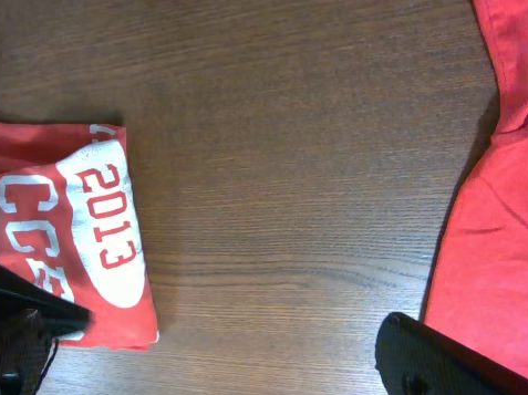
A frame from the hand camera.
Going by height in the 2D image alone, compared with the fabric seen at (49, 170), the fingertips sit lower.
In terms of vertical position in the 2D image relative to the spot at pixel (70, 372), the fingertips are further up.
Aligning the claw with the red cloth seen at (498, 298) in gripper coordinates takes 19.5cm to the right and 9.1cm down.
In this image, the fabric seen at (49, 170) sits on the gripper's left.
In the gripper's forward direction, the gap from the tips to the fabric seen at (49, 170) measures 16.5cm.
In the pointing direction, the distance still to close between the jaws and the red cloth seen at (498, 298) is 12.2cm.
